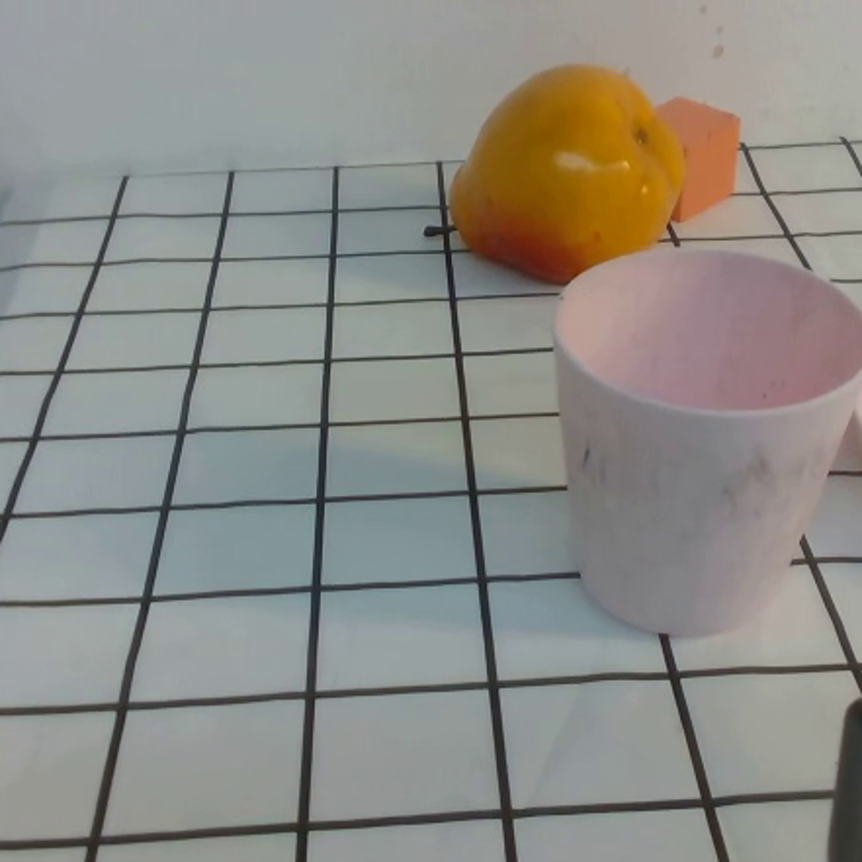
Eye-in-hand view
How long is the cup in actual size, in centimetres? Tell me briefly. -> The real-world length of the cup comes to approximately 10.3 centimetres.
